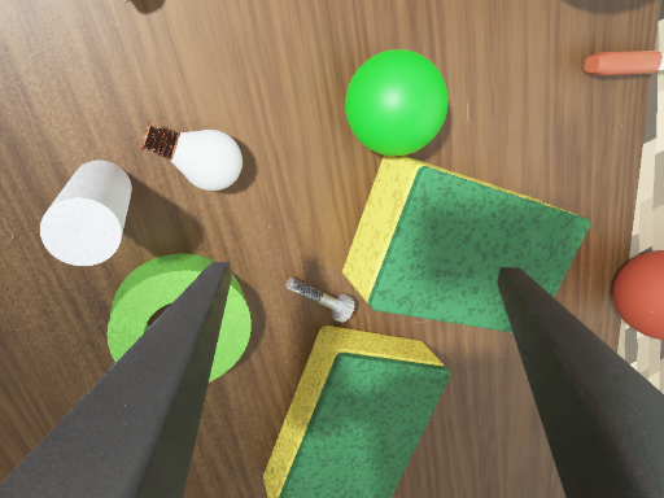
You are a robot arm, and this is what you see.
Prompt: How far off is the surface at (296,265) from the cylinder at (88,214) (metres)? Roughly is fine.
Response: Somewhere around 0.11 m.

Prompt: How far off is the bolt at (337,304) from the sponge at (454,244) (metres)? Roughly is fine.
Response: Somewhere around 0.07 m.

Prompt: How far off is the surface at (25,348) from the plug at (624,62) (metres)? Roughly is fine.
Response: Somewhere around 0.32 m.

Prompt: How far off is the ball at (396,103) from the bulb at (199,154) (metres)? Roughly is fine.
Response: Somewhere around 0.08 m.

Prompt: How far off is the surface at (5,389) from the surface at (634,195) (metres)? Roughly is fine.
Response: Somewhere around 0.36 m.

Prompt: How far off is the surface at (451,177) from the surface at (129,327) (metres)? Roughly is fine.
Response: Somewhere around 0.15 m.

